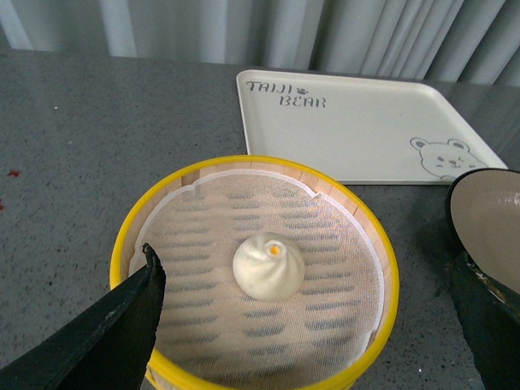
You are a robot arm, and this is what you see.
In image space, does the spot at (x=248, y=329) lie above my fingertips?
no
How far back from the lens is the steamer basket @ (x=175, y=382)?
18.8 centimetres
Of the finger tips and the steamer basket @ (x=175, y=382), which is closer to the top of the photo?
the finger tips
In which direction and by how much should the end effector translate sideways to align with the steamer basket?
6.3 centimetres to the left
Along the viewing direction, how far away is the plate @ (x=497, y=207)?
41.2 centimetres
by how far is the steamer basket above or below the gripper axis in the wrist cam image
11.2 centimetres down
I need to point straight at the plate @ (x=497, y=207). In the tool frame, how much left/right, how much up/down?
26.5 centimetres to the right, then 14.4 centimetres down
